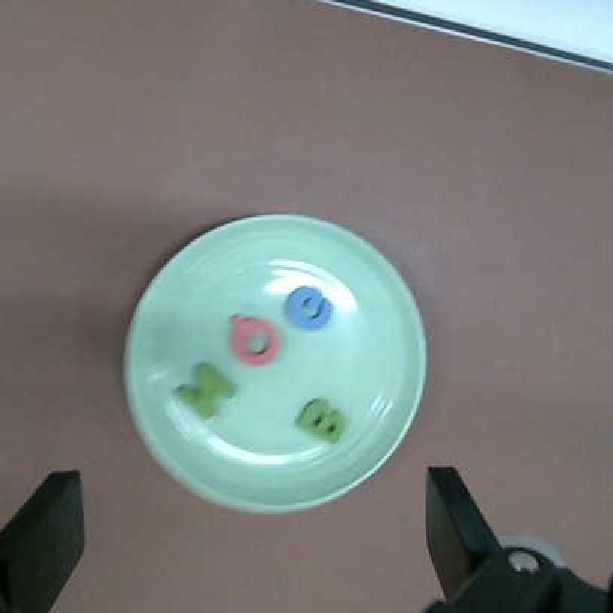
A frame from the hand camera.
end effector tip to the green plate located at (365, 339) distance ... 25.2cm.
